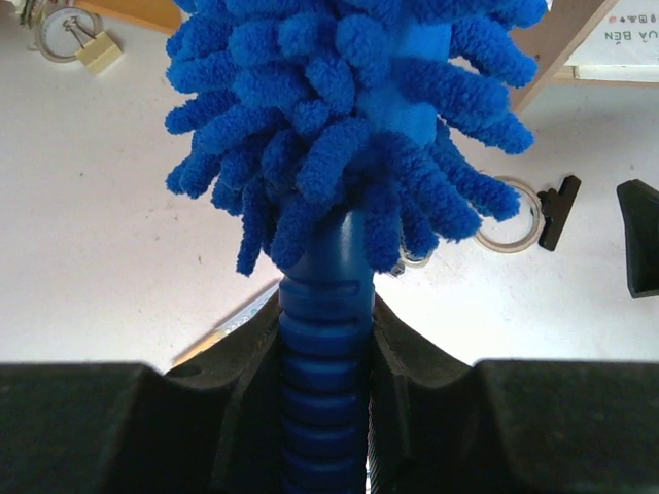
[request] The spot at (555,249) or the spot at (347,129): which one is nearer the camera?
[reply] spot at (347,129)
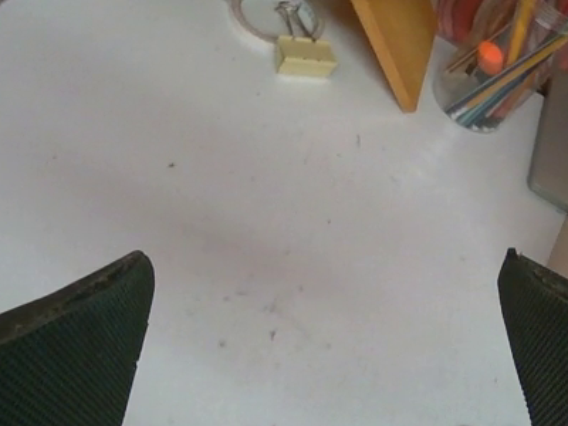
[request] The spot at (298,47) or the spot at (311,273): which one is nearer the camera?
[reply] spot at (311,273)
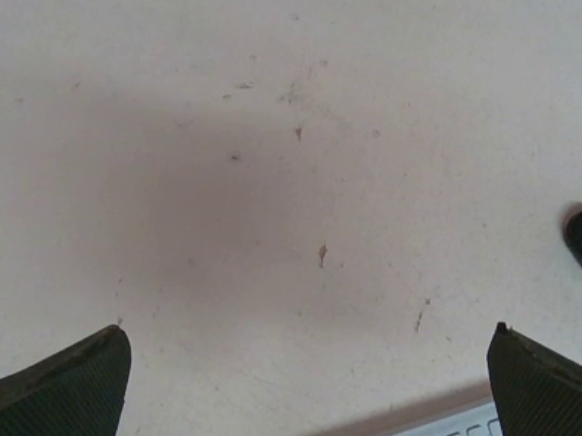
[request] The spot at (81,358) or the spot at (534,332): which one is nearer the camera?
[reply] spot at (81,358)
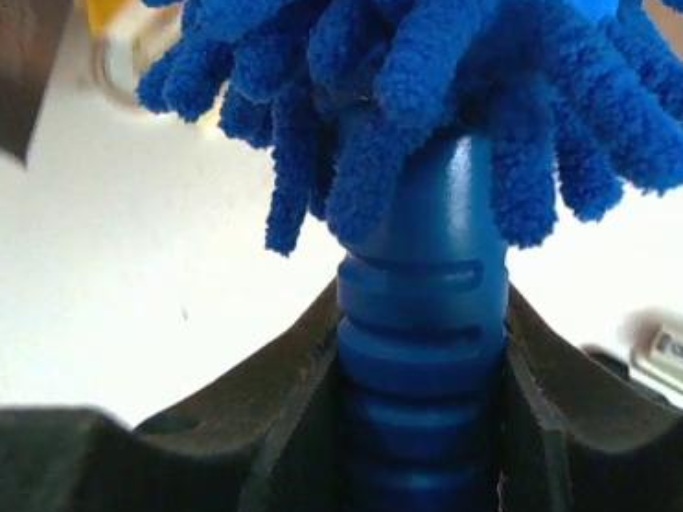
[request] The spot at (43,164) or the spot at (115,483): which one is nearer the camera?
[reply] spot at (115,483)
